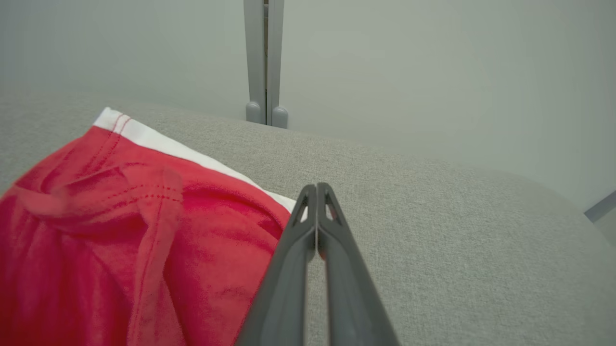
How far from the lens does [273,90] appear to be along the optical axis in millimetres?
580

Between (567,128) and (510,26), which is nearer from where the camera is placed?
(510,26)

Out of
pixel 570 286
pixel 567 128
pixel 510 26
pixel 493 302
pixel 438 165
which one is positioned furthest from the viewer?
pixel 567 128

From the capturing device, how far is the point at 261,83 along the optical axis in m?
0.57

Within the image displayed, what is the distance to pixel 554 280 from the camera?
20.3 cm

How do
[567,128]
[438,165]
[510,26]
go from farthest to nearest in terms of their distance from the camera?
[567,128]
[510,26]
[438,165]

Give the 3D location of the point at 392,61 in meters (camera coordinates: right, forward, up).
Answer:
(0.176, 0.489, 0.231)

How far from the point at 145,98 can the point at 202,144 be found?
0.53m

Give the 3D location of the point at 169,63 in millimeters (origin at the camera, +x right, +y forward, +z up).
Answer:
(-335, 568, 266)

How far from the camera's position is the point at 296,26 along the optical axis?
1.562 feet

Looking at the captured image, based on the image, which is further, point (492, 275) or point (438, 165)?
point (438, 165)

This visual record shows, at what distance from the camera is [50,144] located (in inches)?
9.16

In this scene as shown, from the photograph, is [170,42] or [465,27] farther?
[170,42]

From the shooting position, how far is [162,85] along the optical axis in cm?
61.1

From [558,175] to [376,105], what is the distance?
0.52 meters

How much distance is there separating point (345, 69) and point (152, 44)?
17.77 inches

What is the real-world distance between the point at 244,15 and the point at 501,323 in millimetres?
593

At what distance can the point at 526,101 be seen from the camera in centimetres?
49.3

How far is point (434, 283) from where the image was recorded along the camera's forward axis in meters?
0.18

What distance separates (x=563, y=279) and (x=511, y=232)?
0.183 ft

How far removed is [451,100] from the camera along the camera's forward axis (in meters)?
0.52

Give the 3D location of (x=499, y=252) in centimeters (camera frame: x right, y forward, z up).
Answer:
(17.9, 21.7, -7.4)

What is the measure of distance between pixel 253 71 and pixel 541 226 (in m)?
0.57
